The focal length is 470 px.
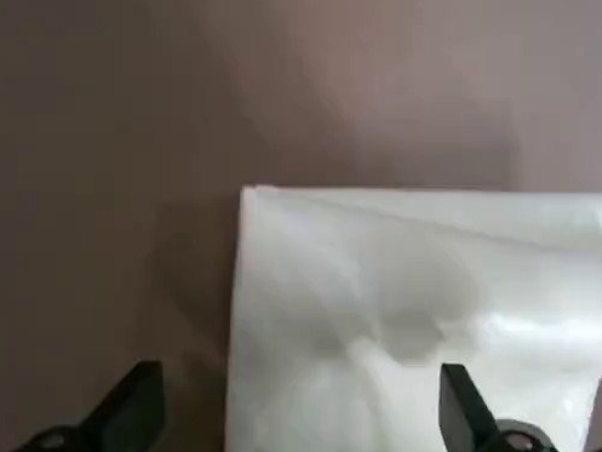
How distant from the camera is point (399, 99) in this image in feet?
0.726

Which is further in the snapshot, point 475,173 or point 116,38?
point 475,173

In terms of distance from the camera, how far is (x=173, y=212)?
0.173m

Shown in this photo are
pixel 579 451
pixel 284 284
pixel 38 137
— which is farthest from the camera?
pixel 579 451

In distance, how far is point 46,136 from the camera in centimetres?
15.2

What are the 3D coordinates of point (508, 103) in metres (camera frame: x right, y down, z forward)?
(0.119, -0.071, 0.262)

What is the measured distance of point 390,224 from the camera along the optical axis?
17.6cm

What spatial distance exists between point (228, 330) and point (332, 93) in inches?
4.25

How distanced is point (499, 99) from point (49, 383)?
25.1 centimetres

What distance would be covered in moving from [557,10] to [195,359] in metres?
0.289

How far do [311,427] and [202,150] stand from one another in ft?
0.369

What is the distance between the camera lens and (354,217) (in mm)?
174

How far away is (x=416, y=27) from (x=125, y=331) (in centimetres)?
18.6

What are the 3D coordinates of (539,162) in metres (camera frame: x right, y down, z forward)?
(0.147, -0.039, 0.280)

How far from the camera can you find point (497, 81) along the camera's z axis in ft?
0.839

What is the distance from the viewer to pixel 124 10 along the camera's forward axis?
0.160 metres

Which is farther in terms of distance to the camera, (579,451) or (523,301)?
(579,451)

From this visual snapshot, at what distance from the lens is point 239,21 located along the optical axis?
0.589ft

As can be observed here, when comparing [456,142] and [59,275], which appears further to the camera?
[456,142]

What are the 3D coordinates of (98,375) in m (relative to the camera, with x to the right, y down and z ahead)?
(-0.069, 0.051, 0.164)

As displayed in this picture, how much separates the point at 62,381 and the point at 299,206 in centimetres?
9.8

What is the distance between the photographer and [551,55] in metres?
0.279

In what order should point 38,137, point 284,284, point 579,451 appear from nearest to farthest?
point 38,137 → point 284,284 → point 579,451
